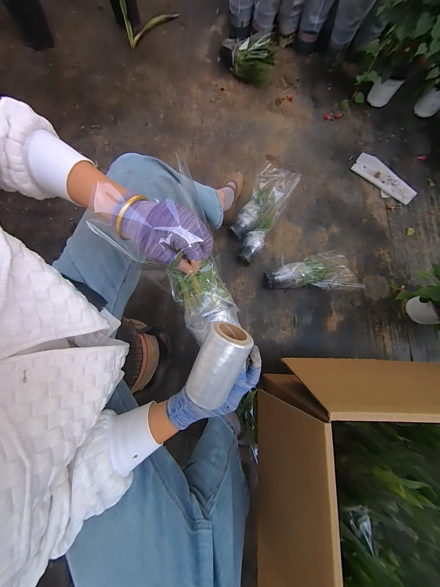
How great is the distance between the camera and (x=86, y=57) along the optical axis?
1.048 metres

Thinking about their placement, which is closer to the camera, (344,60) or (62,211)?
(62,211)

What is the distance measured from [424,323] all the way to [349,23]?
54.34 inches

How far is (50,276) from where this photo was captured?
0.742 ft

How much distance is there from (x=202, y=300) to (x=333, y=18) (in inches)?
60.56

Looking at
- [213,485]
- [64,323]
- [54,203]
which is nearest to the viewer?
[64,323]

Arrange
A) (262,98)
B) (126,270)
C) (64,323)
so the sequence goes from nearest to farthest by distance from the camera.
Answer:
(64,323) → (126,270) → (262,98)

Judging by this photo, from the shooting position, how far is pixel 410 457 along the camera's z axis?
1.308 feet

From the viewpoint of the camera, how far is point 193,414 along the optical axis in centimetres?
27.8

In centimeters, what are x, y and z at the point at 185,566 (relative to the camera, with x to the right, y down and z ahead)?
(-4.4, 34.5, 24.6)

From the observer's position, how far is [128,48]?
1.023m

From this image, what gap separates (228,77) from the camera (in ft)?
3.303

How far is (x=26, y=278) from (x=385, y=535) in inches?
29.95

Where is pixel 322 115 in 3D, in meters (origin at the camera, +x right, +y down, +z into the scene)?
(0.517, -0.900, 0.979)

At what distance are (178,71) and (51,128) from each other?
1.204 meters

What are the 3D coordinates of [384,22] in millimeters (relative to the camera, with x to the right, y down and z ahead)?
(716, -1175, 843)

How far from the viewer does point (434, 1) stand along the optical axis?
0.661 meters

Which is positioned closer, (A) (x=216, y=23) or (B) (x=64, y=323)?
(B) (x=64, y=323)

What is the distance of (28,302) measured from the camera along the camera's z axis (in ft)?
0.703

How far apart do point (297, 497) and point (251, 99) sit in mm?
1502

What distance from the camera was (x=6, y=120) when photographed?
0.233 meters

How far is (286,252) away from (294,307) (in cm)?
23.5
